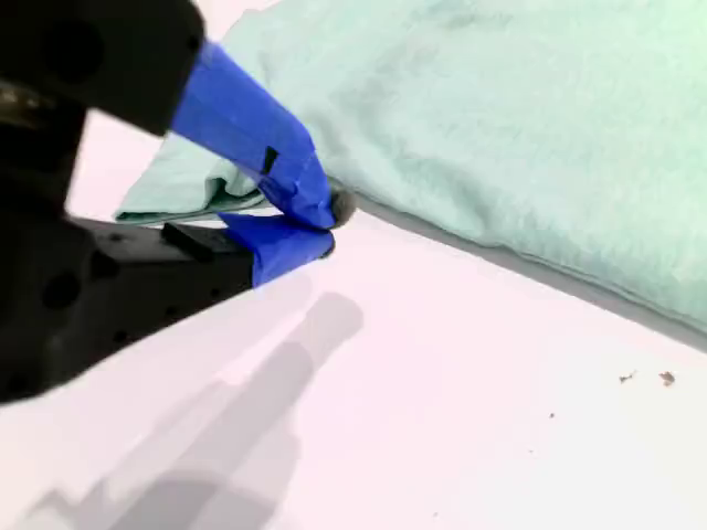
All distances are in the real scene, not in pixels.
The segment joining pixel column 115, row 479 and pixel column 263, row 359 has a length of 4.9cm.
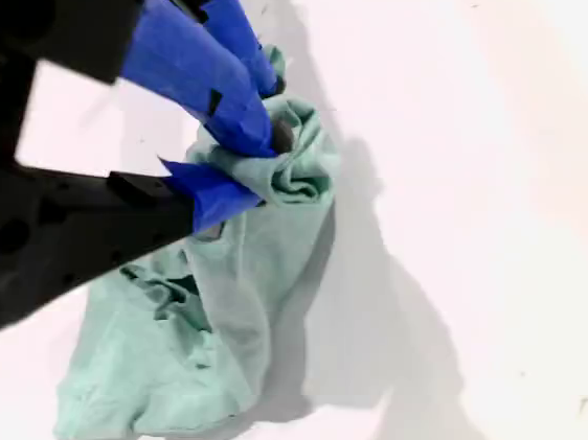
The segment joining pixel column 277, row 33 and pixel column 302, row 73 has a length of 3.2cm.
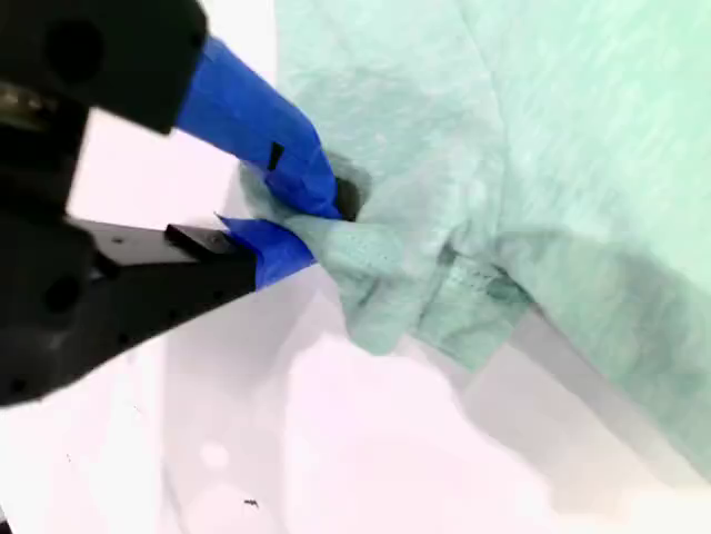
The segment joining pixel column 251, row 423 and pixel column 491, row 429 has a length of 6.0cm.
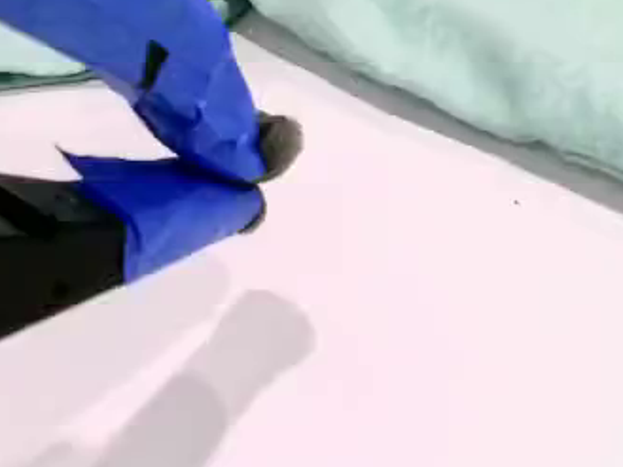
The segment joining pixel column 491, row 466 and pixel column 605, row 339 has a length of 2.7cm.
